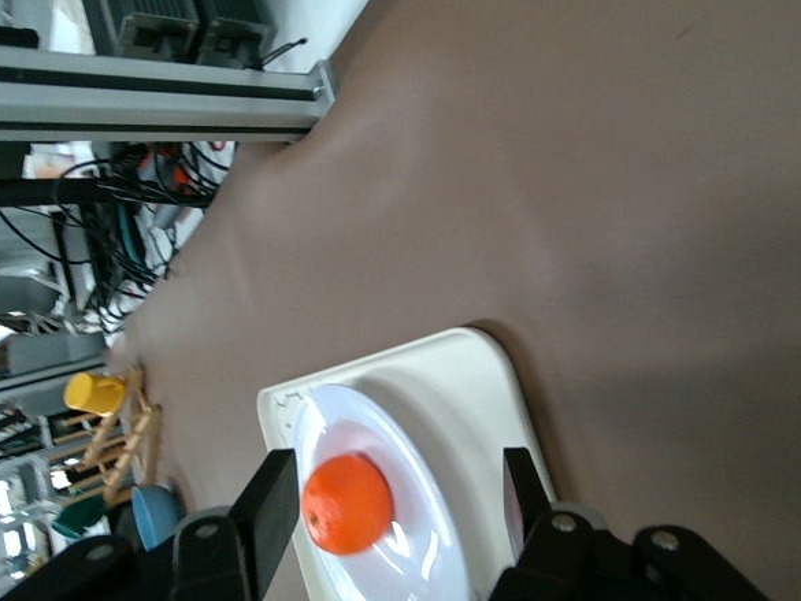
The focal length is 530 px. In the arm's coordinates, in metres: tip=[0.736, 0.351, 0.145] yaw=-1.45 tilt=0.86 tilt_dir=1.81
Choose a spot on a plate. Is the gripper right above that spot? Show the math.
Plate: pixel (414, 563)
Where the gripper would land: (640, 352)
Offset right in the image ≈ -0.173 m
Offset up in the image ≈ -0.225 m
Image right, in the arm's axes = (cos(yaw), sin(yaw)) = (cos(-1.45), sin(-1.45)) = (0.121, -0.993)
Image up, in the arm's axes = (-sin(yaw), cos(yaw)) = (0.993, 0.121)
Move = offset right × image right + offset up × image up = -0.173 × (0.121, -0.993) + (-0.225) × (0.993, 0.121) = (-0.244, 0.145) m
Goal = tip + move = (0.736, 0.351) + (-0.244, 0.145) = (0.492, 0.496) m
Distance to move = √((-0.244)² + 0.145²) = 0.284 m
Lined up (within 0.02 m)? 0.284 ≥ 0.02, so no
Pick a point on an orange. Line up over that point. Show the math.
Orange: pixel (347, 511)
Where the gripper would land: (640, 352)
Offset right in the image ≈ -0.197 m
Offset up in the image ≈ -0.168 m
Image right, in the arm's axes = (cos(yaw), sin(yaw)) = (cos(-1.45), sin(-1.45)) = (0.121, -0.993)
Image up, in the arm's axes = (-sin(yaw), cos(yaw)) = (0.993, 0.121)
Move = offset right × image right + offset up × image up = -0.197 × (0.121, -0.993) + (-0.168) × (0.993, 0.121) = (-0.191, 0.175) m
Goal = tip + move = (0.736, 0.351) + (-0.191, 0.175) = (0.545, 0.526) m
Distance to move = √((-0.191)² + 0.175²) = 0.259 m
Lined up before the move (within 0.02 m)? 0.259 ≥ 0.02, so no
